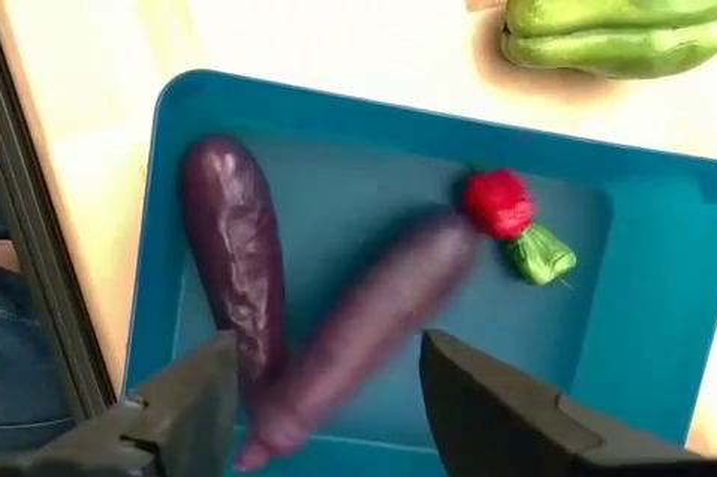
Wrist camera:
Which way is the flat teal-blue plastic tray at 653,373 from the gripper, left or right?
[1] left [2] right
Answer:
2
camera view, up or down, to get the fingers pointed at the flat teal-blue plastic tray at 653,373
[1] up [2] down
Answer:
2
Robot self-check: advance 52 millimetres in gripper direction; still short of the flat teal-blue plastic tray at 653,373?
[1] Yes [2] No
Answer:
1
